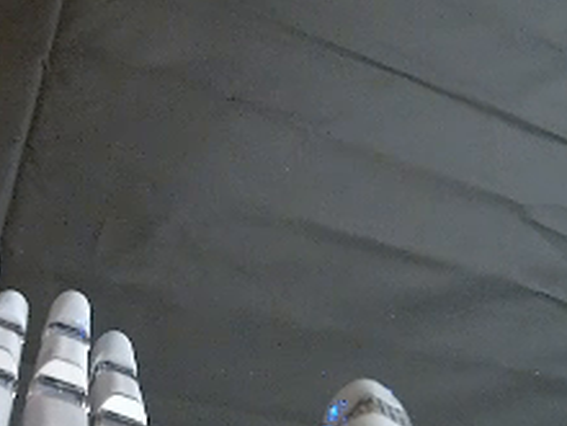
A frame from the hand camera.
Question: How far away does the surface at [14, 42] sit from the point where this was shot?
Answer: 53.6 centimetres, roughly.

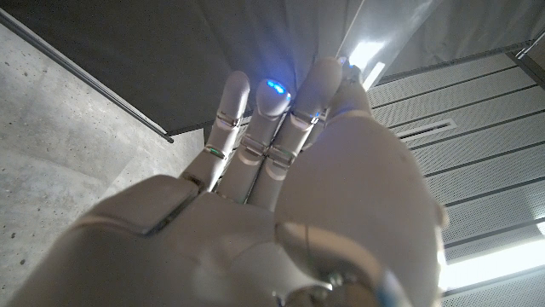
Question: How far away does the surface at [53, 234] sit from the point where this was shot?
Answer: 47.2 centimetres, roughly.

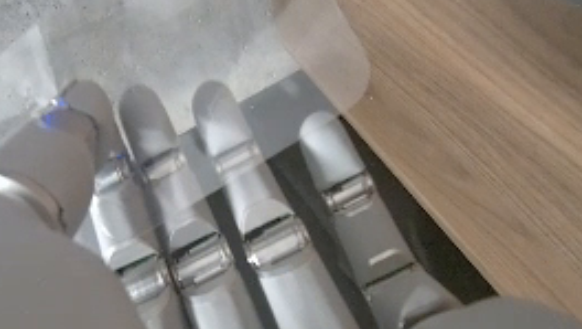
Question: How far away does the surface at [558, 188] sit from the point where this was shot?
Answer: 36.4 centimetres, roughly.

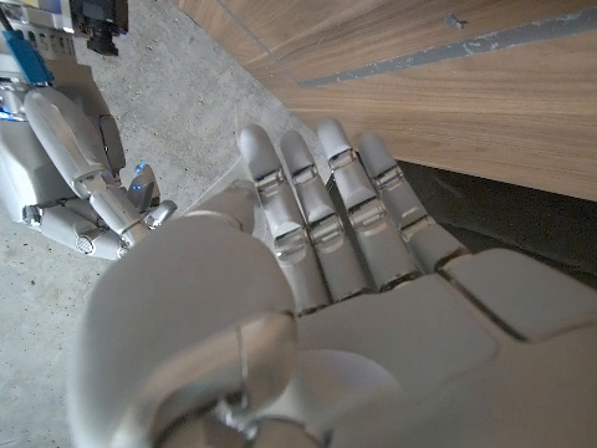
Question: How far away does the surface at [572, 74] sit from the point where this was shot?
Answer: 21.9 centimetres, roughly.

